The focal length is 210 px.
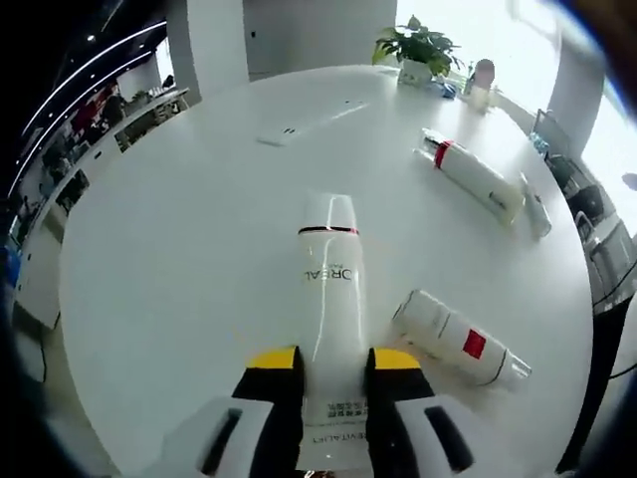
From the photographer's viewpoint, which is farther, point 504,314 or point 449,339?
point 504,314

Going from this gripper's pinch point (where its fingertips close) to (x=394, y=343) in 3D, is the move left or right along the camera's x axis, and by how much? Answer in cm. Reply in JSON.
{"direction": "right", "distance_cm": 4.8}

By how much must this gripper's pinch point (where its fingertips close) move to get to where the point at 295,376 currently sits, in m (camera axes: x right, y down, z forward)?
(-0.011, 0.003, -0.047)

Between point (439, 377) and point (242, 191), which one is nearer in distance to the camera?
point (439, 377)

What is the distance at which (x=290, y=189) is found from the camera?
0.209m

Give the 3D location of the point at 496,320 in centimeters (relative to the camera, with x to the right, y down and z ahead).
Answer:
(14.4, 5.8, 13.1)

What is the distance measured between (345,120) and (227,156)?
8.24 inches

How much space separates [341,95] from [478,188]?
1.417 feet

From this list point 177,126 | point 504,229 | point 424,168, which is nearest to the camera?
point 504,229

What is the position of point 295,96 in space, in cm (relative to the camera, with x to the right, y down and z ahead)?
(-8.6, -40.4, 43.1)

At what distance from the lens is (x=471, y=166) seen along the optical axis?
0.644ft

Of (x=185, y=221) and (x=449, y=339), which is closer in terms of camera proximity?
(x=449, y=339)

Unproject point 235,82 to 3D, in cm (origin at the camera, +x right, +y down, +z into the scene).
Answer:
(-108.8, -199.2, 167.9)

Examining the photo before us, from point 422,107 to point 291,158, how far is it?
0.443 meters

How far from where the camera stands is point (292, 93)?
0.454 metres

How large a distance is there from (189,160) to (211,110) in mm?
325

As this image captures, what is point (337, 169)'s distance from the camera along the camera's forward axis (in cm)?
22.9

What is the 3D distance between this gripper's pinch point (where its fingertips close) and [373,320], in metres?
0.037

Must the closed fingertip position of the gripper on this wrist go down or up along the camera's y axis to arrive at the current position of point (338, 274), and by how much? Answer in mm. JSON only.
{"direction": "up", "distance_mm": 38}

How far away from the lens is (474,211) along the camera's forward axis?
19.9 centimetres

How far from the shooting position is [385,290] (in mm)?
150

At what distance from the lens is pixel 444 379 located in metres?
0.110

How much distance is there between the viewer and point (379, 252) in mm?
168

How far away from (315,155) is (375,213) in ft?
0.389

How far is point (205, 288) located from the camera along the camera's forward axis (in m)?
0.148

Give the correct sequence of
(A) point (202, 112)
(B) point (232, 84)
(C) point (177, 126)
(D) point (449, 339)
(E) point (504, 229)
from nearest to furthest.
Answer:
(D) point (449, 339), (E) point (504, 229), (C) point (177, 126), (A) point (202, 112), (B) point (232, 84)

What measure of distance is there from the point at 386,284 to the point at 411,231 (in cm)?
6.0
